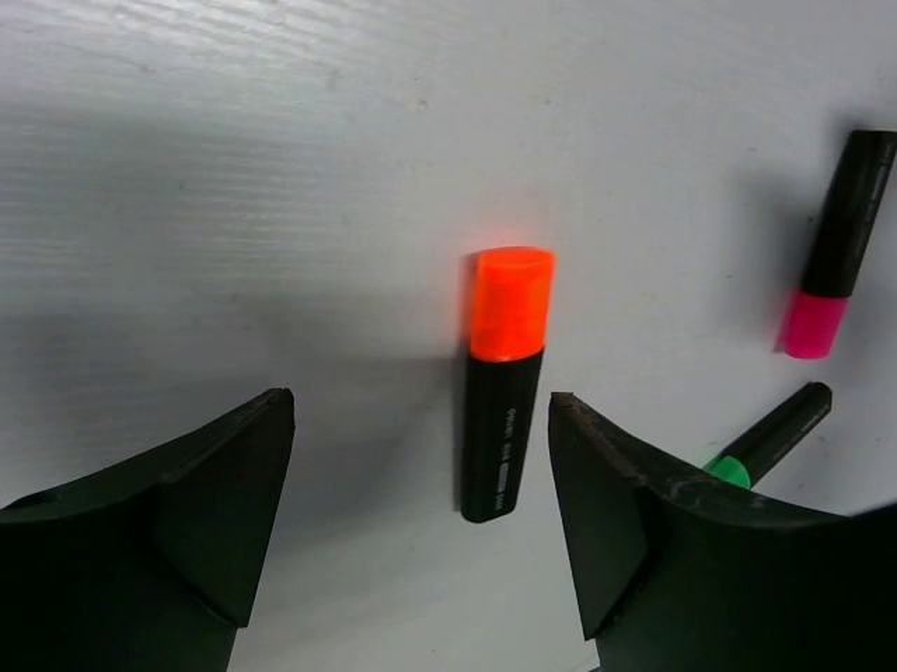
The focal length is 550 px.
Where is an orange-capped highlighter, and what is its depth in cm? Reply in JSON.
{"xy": [512, 280], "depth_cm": 16.4}
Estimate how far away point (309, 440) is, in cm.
17.3
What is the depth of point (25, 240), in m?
0.119
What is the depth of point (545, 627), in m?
0.285
